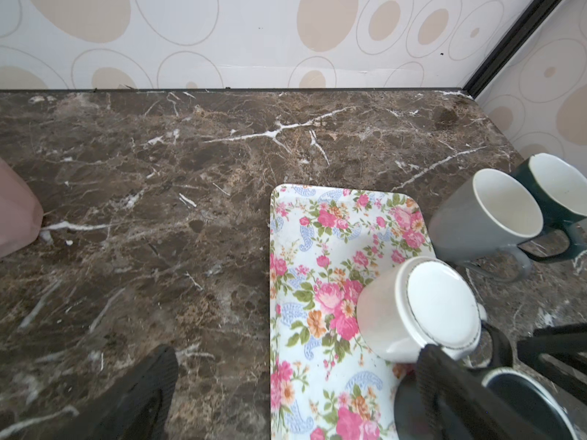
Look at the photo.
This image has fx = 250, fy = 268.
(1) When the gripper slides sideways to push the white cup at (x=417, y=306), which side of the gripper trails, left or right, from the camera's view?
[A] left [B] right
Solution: A
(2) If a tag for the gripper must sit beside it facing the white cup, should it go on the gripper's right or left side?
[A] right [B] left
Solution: A
